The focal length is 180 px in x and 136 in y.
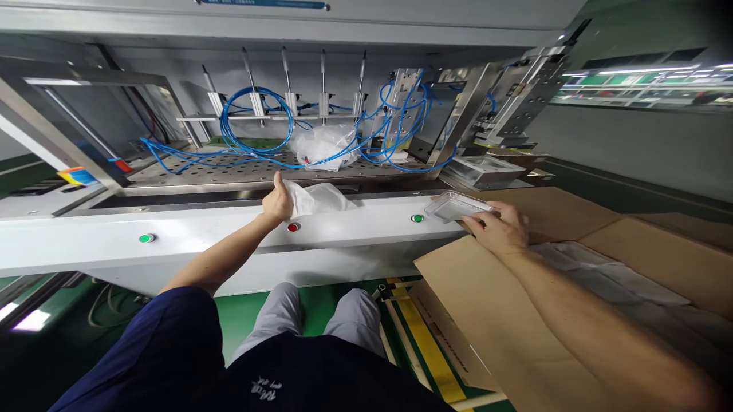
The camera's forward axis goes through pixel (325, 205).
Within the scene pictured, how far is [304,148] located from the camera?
2.319ft

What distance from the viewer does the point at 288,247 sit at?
0.49m

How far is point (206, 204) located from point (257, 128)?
2.261 ft

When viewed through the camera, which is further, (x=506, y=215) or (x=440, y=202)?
(x=440, y=202)

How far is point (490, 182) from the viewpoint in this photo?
61.6cm

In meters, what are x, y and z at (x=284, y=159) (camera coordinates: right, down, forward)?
(-0.173, -0.254, 0.752)

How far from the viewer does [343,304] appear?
705 mm

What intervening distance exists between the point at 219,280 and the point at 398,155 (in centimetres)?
75.0

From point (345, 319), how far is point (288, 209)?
0.56 metres

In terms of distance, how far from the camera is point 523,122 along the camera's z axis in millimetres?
519

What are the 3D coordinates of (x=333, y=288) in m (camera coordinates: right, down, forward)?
(0.058, 0.768, 1.246)

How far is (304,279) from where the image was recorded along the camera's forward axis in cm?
104.2

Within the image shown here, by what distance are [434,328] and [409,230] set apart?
23.26 inches

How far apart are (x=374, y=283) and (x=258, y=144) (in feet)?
4.57

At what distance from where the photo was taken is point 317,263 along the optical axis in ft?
3.03

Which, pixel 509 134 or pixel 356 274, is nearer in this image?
pixel 509 134

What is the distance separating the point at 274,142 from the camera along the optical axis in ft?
3.07

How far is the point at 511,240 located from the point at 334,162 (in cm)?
54.5

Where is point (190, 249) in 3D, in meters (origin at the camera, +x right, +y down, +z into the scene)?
(-0.345, 0.152, 0.460)

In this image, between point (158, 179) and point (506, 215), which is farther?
point (158, 179)

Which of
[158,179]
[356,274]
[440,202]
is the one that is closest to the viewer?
[440,202]

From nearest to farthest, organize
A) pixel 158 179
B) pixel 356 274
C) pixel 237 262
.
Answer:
1. pixel 237 262
2. pixel 158 179
3. pixel 356 274

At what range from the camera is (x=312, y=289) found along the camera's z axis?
120.3 cm
